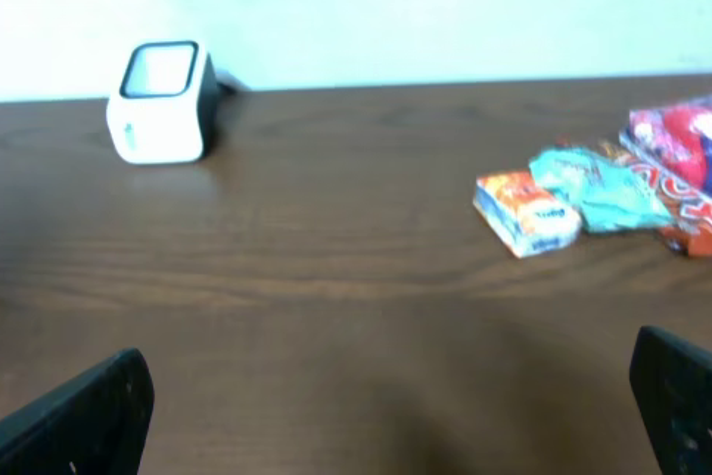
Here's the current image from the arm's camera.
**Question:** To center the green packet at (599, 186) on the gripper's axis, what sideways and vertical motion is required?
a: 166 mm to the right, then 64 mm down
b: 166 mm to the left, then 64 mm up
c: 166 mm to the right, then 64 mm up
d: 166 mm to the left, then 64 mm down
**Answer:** a

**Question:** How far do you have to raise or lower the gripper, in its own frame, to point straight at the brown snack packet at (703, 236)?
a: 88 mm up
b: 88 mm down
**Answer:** b

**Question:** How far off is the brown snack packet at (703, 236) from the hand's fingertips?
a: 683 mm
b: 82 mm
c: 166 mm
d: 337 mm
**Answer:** d

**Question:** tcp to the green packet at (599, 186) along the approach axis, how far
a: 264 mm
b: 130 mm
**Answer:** a

